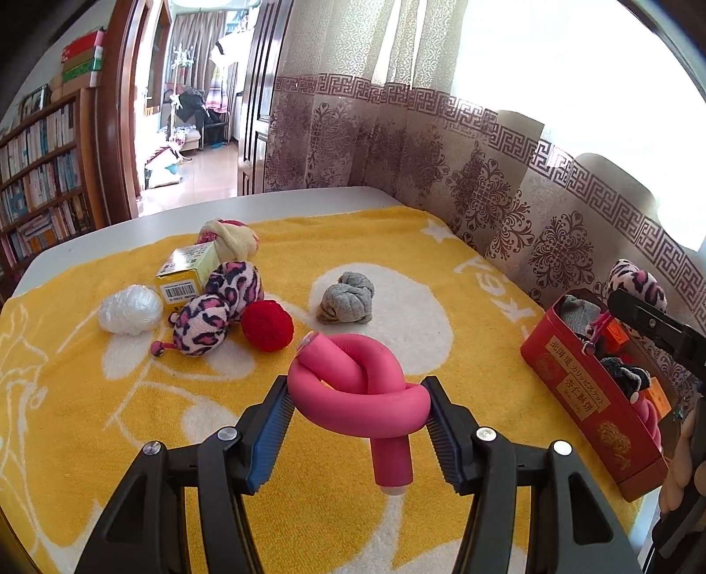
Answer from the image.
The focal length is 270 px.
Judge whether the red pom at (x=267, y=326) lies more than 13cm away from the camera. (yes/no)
yes
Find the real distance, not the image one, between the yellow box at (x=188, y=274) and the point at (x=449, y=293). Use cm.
26.7
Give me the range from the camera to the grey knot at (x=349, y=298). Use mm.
212
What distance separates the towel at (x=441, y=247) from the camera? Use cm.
38.7
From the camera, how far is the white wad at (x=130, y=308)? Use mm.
162
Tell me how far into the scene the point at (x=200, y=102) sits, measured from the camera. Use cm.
259.9
